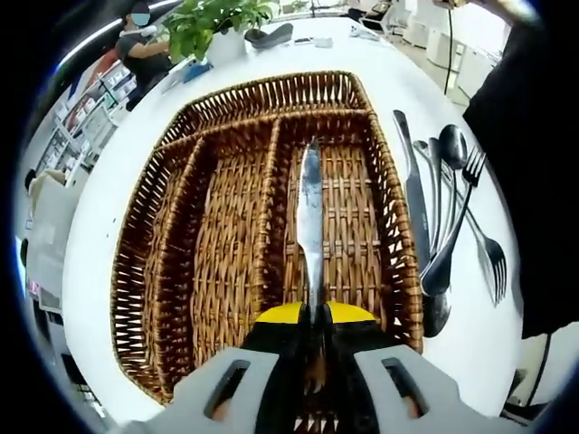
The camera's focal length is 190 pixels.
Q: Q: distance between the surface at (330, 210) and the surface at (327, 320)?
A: About 0.091 m
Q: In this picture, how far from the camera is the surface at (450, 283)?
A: About 0.122 m
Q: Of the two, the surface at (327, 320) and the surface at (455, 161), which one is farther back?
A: The surface at (455, 161)
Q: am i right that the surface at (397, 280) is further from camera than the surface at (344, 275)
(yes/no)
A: No
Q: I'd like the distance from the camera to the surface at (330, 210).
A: About 0.156 m
